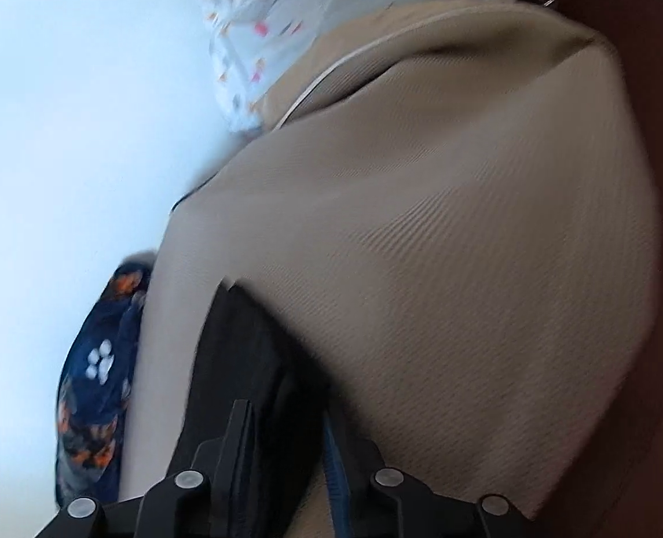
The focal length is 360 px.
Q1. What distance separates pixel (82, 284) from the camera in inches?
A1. 23.4 in

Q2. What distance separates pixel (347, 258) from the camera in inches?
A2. 5.9 in

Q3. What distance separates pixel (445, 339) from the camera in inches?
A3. 4.2 in

